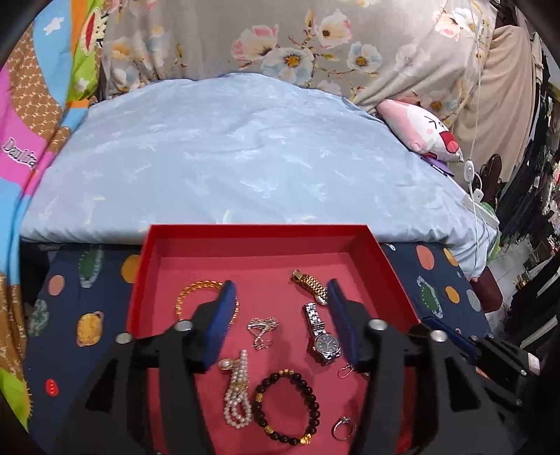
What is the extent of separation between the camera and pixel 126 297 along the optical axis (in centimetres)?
16.9

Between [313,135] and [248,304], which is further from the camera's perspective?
[313,135]

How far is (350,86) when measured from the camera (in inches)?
31.65

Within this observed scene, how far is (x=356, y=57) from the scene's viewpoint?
26.69 inches

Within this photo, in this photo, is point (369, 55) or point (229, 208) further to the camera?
point (369, 55)

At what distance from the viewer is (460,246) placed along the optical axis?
1.175 ft

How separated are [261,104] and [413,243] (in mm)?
572

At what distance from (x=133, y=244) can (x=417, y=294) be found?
36.8cm

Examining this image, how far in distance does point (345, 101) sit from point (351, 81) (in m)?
0.109

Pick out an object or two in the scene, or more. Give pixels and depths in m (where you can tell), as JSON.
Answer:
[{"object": "ring", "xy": [343, 426]}, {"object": "dark bead bracelet", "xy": [285, 405]}, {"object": "red tray", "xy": [259, 231], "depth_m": 0.214}, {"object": "pink plush pillow", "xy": [419, 130], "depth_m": 0.664}, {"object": "gold bangle", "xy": [195, 290]}, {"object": "silver watch", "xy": [322, 336], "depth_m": 0.173}]

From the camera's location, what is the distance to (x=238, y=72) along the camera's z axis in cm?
72.8

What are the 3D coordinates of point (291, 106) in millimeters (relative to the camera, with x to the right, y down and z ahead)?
(39, -407, 644)

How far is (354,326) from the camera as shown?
0.259 ft

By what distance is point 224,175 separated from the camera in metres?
0.282

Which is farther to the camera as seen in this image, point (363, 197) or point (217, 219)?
point (363, 197)

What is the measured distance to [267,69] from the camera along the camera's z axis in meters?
0.730

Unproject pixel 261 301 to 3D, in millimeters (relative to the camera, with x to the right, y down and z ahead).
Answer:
(-18, 73, 202)

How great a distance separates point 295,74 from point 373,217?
2.643 ft
